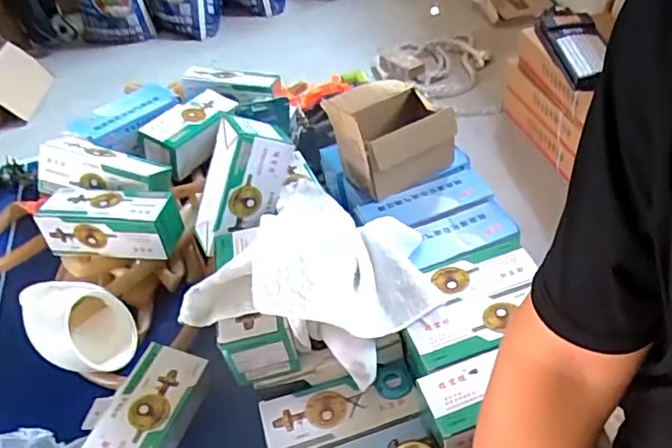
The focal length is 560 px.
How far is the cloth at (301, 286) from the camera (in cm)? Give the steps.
Opposite edges: (179, 321), (442, 301)
Actual size ≈ 31.1 cm
Apparent size = √((442 - 179)² + (321 - 301)²) = 264 px
Depth = focal length · actual size / apparent size = 560 · 31.1 / 264 = 66.0 cm
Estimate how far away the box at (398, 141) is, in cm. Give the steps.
Opposite edges: (340, 156), (455, 114)
Actual size ≈ 16.9 cm
Apparent size = √((455 - 340)² + (156 - 114)²) = 122 px
Depth = focal length · actual size / apparent size = 560 · 16.9 / 122 = 77.6 cm
